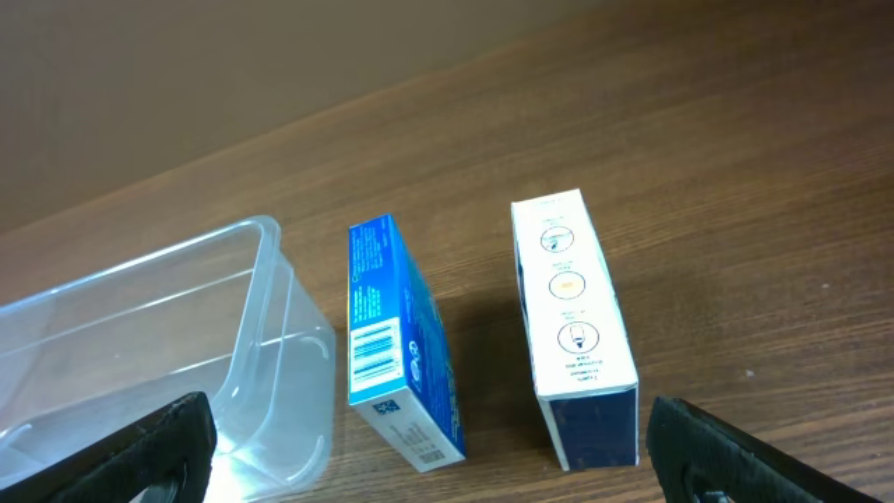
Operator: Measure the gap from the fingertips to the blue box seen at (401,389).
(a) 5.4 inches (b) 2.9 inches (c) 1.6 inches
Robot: (b)
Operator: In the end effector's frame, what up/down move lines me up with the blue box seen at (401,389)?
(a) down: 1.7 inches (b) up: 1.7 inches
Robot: (a)
